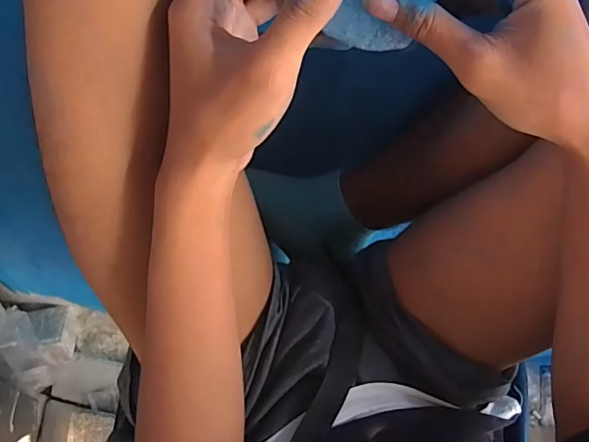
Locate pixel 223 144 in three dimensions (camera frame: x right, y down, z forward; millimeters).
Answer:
(-33, -36, 236)

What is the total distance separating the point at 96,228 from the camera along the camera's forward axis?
292 millimetres

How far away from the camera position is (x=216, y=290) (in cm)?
29.4

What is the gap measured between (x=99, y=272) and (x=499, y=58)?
0.847 feet

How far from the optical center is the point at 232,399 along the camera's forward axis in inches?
12.64

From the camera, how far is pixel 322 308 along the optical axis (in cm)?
41.0

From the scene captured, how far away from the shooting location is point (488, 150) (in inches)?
14.42

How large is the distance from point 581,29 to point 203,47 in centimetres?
17.6

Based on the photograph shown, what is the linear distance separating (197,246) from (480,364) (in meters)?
0.252

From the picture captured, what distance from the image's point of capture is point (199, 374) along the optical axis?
0.300 metres

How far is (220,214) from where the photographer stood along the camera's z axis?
0.910ft

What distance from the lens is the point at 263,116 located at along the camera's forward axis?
228 millimetres

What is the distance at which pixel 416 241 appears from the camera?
0.409m

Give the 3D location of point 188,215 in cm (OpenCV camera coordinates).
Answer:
(-5.4, -0.3, 25.9)

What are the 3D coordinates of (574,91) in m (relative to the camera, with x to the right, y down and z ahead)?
(0.128, -0.062, 0.208)
